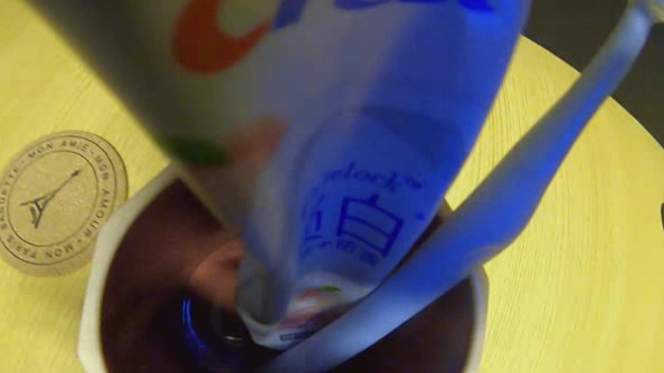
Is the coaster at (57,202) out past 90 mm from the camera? Yep.
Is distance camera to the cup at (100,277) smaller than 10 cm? Yep.
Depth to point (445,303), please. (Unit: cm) 7.3
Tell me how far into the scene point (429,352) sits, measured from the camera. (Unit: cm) 7.0
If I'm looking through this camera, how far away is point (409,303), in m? 0.068
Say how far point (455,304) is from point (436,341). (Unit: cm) 1.0
